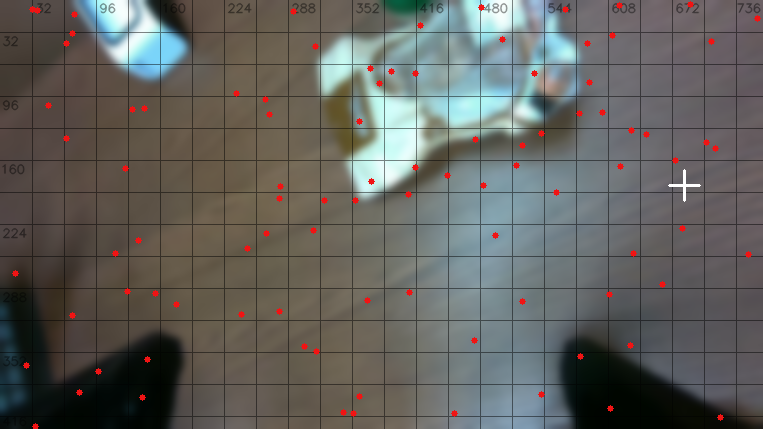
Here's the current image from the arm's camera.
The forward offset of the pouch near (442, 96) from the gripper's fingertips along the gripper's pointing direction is 26 cm.
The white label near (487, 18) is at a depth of 30 cm.
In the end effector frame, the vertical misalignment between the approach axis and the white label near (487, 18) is 8 cm up.
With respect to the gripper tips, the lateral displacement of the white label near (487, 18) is 8 cm to the right.
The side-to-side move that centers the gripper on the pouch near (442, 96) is 5 cm to the right.
